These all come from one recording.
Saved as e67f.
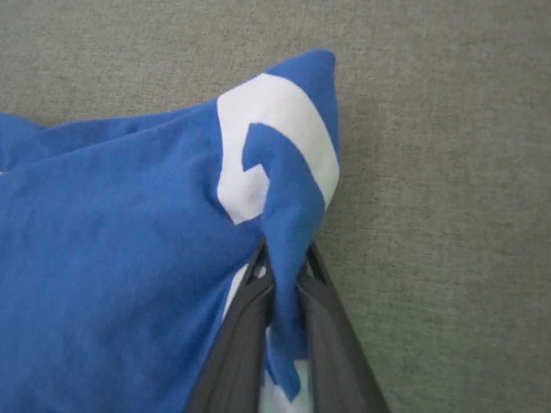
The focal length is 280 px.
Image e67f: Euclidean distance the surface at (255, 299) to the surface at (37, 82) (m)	0.209
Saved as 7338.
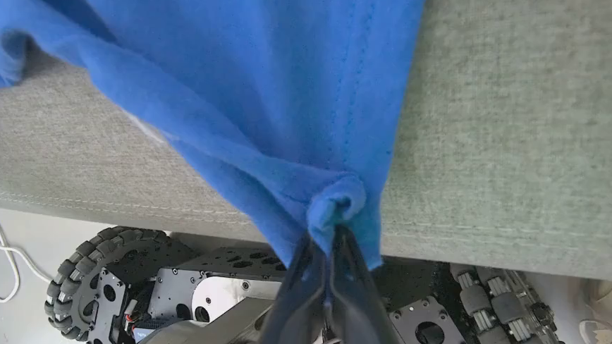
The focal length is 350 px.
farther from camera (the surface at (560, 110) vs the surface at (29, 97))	surface at (29, 97)
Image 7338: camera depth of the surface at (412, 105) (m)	0.089
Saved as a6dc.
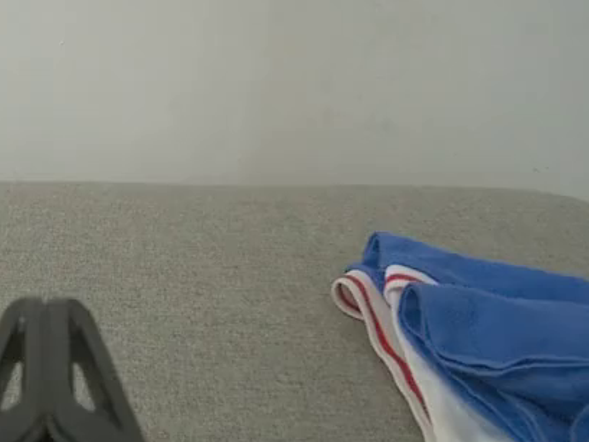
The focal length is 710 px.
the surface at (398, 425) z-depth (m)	0.281
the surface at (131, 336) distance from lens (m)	0.293
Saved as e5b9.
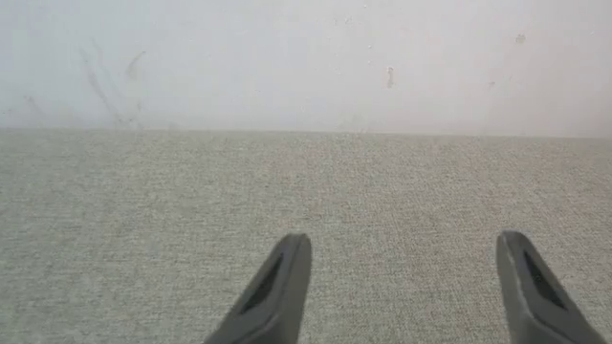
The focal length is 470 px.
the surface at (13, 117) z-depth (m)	0.502
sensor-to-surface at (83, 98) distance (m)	0.488
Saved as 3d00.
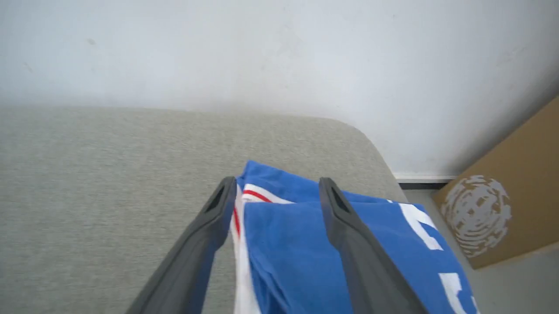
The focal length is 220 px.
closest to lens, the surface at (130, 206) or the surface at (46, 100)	surface at (130, 206)
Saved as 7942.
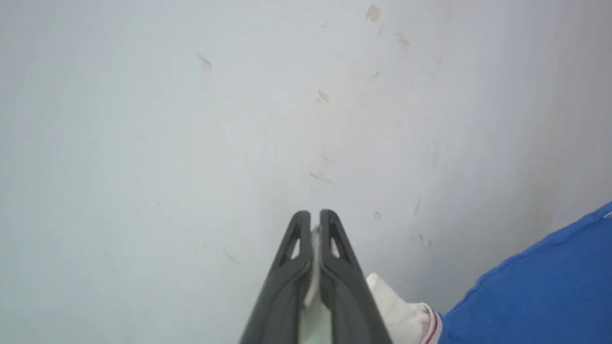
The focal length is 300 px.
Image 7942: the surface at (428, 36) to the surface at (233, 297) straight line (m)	0.403
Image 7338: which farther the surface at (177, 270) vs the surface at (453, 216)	surface at (177, 270)
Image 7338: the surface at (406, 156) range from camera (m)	0.097
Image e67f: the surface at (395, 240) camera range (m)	0.121
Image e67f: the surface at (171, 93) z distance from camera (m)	0.158
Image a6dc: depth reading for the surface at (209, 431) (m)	0.256
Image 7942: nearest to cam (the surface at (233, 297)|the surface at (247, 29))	surface at (247, 29)
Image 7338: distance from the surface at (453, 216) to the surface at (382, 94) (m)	0.046
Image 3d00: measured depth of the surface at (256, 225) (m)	0.178
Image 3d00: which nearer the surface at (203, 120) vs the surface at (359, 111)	surface at (203, 120)
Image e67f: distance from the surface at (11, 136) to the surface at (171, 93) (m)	0.088
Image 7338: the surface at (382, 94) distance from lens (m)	0.086
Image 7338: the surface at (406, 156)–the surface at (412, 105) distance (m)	0.015
